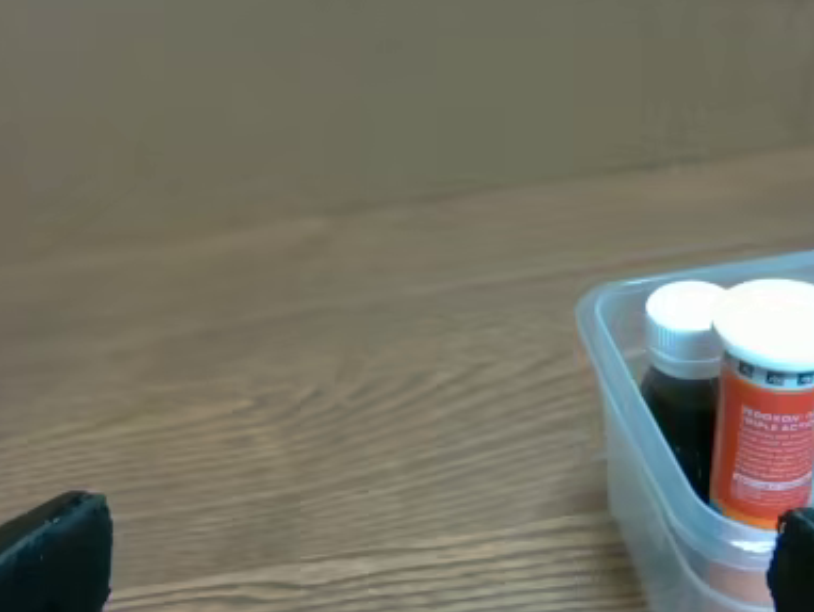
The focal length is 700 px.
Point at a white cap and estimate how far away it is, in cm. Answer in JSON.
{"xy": [680, 337], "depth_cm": 21.7}
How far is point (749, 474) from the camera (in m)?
0.191
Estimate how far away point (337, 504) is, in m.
0.322
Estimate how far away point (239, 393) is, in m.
0.405
